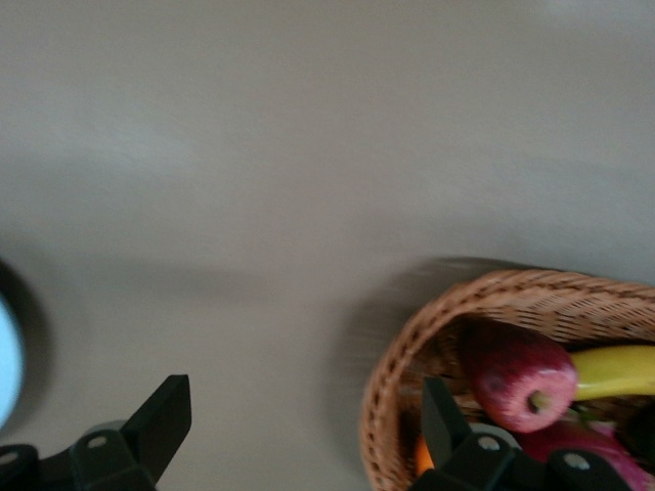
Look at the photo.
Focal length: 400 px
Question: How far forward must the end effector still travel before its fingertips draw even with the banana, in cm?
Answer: 14.9 centimeters

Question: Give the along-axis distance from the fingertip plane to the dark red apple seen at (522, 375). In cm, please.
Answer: 10.1 centimeters

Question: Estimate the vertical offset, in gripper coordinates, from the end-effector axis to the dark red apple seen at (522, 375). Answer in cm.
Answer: Down by 3.2 centimeters

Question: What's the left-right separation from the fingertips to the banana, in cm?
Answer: Right by 23.7 centimeters

